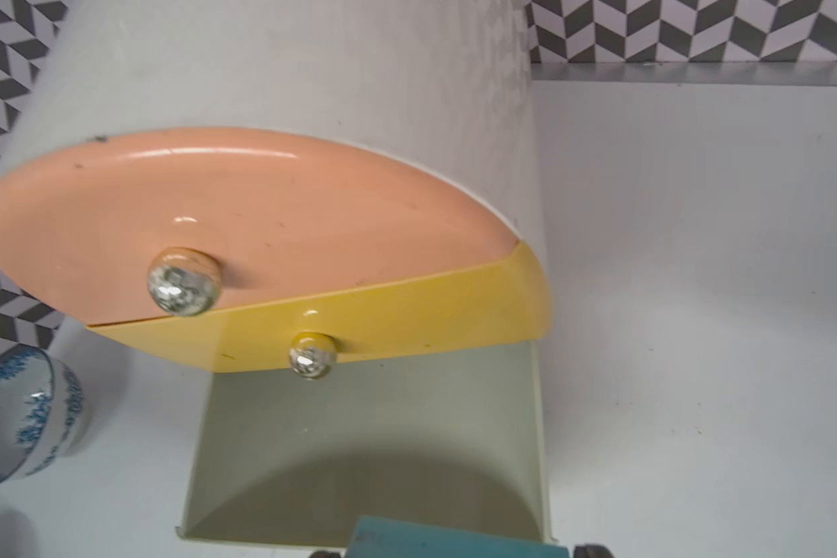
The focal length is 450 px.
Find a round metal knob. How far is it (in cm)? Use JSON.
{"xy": [186, 286], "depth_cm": 13.9}
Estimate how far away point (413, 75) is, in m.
0.131
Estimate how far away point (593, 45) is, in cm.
37.6
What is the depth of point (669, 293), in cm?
29.8
